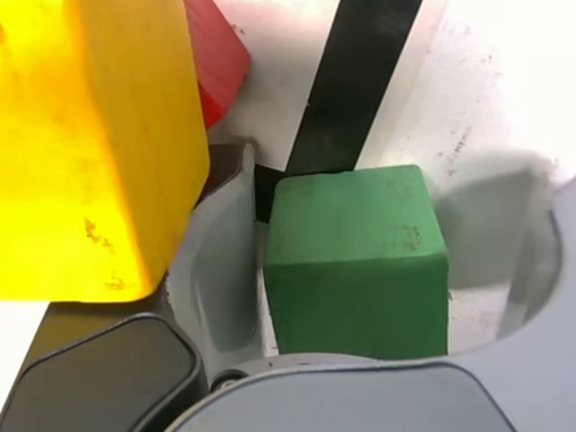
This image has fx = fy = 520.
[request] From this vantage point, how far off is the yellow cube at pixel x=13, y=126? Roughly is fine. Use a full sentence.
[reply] The distance from the camera to the yellow cube at pixel x=13, y=126 is 2 inches.
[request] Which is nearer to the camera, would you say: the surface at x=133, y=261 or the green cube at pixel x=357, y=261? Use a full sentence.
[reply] Of the two, the surface at x=133, y=261 and the green cube at pixel x=357, y=261, the one nearest the camera is the surface at x=133, y=261.
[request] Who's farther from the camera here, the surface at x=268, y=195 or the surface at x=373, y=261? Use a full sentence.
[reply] Seen from the camera, of the surface at x=268, y=195 and the surface at x=373, y=261 the further one is the surface at x=268, y=195.
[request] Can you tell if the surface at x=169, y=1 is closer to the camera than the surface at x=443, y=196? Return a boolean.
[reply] true
